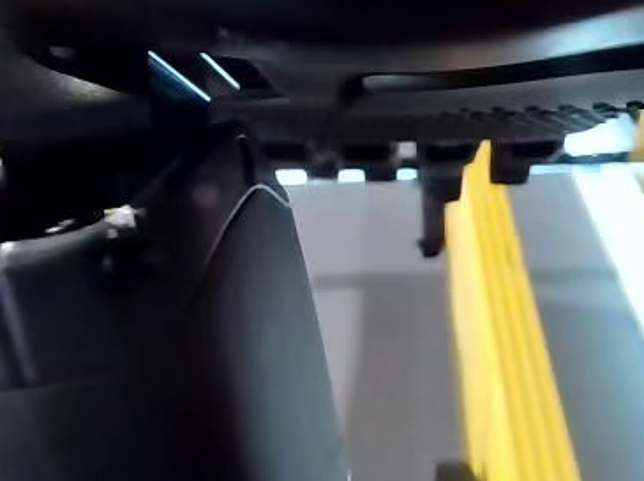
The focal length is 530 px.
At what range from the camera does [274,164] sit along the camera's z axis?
0.11 meters

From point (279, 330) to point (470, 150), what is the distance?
0.05m

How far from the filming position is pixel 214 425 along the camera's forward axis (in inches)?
2.66

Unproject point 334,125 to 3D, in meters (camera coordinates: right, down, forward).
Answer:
(0.002, -0.018, 0.085)

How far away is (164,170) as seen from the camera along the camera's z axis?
0.07 meters

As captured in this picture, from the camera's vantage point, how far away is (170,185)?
0.06 m

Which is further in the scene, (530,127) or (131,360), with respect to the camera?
(530,127)

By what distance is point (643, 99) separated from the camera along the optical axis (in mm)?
68

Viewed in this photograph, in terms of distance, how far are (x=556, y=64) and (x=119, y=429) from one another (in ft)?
0.21

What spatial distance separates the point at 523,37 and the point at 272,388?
0.06 metres

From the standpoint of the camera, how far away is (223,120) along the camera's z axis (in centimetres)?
8.0

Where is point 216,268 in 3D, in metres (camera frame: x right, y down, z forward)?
(-0.013, 0.004, 0.069)

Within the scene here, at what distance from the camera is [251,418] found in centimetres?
7.4

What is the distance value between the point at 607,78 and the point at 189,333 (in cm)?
5.9

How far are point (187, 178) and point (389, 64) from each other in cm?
2.8

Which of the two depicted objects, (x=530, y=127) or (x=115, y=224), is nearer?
(x=115, y=224)

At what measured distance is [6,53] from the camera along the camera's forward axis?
0.210 feet

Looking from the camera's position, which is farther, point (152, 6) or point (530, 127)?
point (530, 127)

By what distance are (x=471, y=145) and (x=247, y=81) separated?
5.1 cm

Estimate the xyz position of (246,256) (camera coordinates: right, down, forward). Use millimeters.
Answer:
(-11, 2, 77)

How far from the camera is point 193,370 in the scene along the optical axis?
6.4 cm
